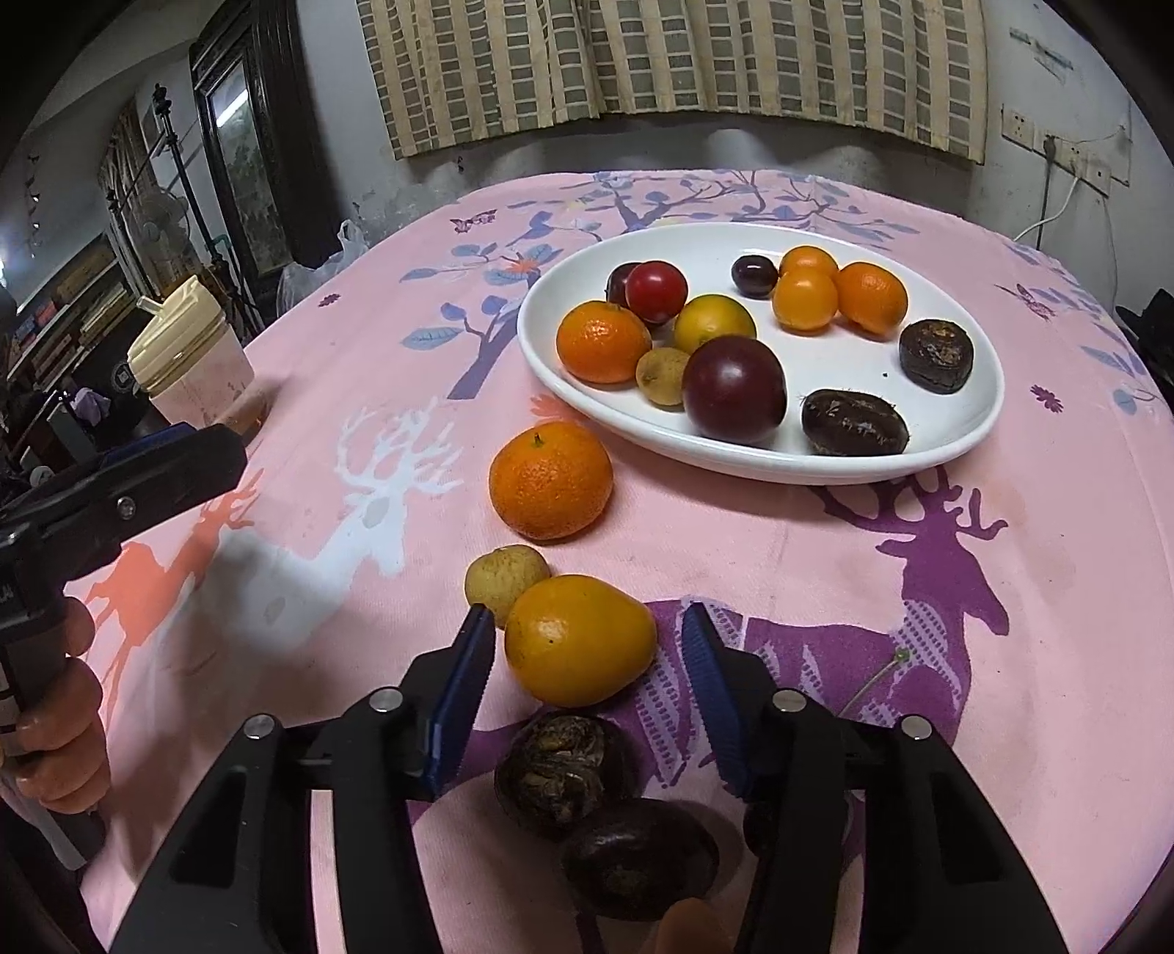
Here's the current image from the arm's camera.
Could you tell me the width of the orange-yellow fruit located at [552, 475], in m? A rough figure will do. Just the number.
0.04
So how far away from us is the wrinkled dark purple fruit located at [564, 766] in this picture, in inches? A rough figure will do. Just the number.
4
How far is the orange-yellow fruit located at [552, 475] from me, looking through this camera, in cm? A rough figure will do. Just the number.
15
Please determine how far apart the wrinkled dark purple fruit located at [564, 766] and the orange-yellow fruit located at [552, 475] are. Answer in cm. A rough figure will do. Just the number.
9
